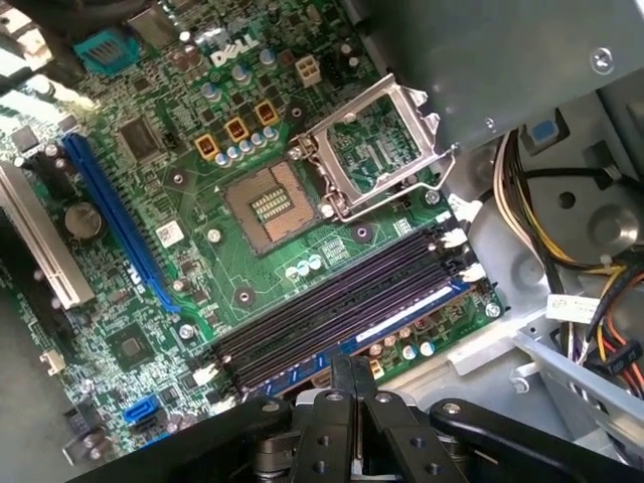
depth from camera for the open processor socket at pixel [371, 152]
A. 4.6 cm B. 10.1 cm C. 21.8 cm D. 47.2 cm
C. 21.8 cm
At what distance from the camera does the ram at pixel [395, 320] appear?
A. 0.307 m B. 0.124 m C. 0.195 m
C. 0.195 m
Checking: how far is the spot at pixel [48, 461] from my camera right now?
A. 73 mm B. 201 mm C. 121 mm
B. 201 mm
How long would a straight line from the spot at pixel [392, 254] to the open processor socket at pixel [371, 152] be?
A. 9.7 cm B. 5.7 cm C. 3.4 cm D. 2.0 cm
B. 5.7 cm
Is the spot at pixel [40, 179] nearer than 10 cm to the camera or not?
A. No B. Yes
A. No
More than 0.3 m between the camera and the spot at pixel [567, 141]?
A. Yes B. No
B. No
